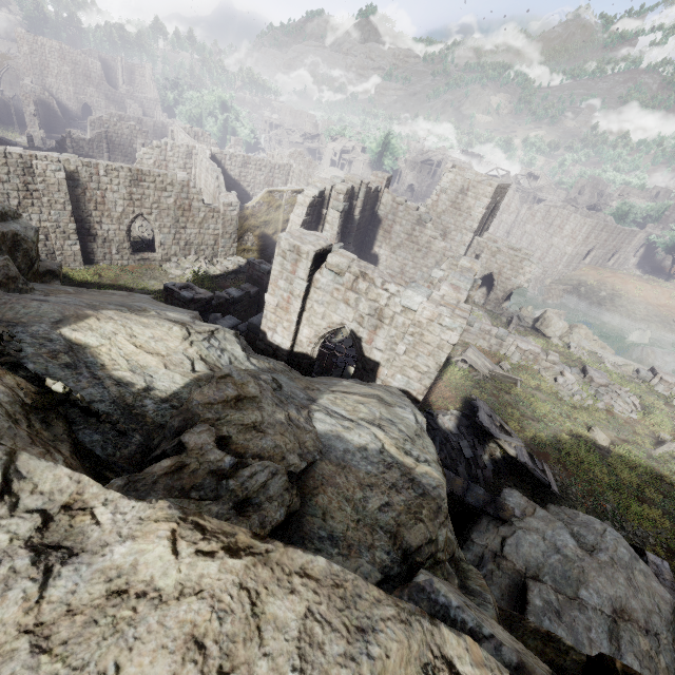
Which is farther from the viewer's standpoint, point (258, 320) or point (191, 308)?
point (191, 308)

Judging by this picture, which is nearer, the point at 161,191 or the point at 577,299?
the point at 161,191

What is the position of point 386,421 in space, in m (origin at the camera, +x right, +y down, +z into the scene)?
(0.84, 1.44, 5.79)

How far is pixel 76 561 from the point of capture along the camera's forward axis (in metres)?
1.56

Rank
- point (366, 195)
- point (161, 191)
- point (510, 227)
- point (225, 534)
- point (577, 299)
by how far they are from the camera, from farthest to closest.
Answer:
point (510, 227) > point (577, 299) > point (366, 195) > point (161, 191) > point (225, 534)

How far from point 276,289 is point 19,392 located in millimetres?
7530

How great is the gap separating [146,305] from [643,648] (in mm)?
14967

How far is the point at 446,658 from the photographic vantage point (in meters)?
1.76

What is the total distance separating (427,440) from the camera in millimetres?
5895

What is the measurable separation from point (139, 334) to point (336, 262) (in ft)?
18.8

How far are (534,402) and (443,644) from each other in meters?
20.4

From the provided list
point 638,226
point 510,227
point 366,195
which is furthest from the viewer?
point 638,226

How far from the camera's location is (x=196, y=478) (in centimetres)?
337

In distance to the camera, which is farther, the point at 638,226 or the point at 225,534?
the point at 638,226

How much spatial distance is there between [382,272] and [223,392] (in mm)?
6951

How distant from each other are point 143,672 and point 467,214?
107 ft

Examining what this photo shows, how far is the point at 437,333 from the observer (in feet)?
30.0

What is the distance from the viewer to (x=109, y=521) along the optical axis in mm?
1742

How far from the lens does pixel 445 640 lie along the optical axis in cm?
181

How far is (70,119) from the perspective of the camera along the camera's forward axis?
57531mm

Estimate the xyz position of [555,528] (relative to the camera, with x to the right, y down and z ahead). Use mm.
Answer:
(7088, 6230, 10984)

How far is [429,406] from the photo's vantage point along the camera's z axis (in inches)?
678

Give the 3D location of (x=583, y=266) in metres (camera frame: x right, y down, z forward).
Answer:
(37.76, -10.92, 51.75)
